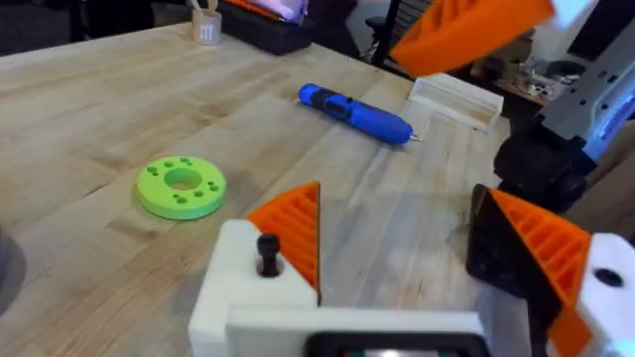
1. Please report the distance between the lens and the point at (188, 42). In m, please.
0.749 meters
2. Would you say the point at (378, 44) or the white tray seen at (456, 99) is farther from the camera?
the point at (378, 44)
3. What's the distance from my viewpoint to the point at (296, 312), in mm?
105 millimeters
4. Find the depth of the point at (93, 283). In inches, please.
11.5 inches
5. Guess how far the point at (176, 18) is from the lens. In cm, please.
206.0 centimeters
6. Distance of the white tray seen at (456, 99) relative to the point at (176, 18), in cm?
184.6 centimeters
